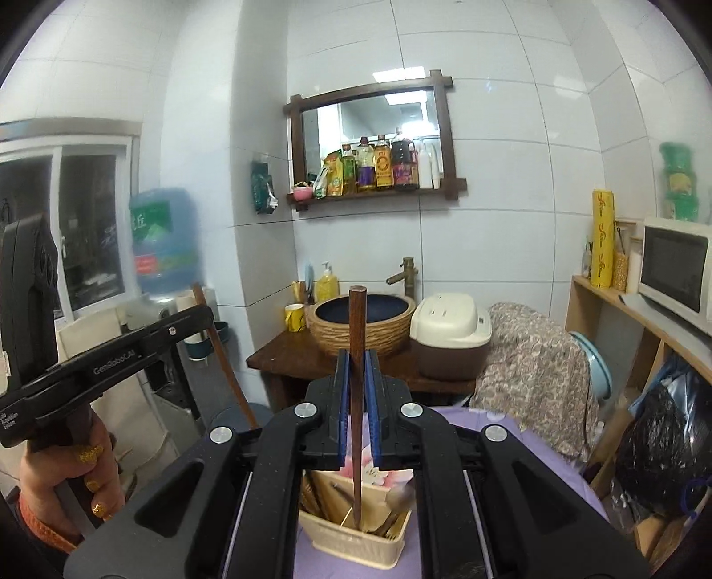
**Verify: the rice cooker at pixel x=450, y=333 has smaller depth from the camera than point x=287, y=185.
a) Yes
b) No**
a

**Is the separation between point x=401, y=214 and the camera under 200 cm?
a) No
b) Yes**
b

**Which object lies further away from the lens, point x=274, y=307 or point x=449, y=168?
a) point x=274, y=307
b) point x=449, y=168**
a

**Report the depth value at point x=180, y=202.
a) 81.8 cm
b) 40.2 cm**
a

**What depth does the camera see point x=134, y=311 at?
a) 49.8 cm
b) 79.4 cm**
b

**Could you tell me how far apart point x=555, y=154 and the rice cooker at pixel x=450, y=333 really are?
a) 91.3 cm
b) 197.4 cm**
a

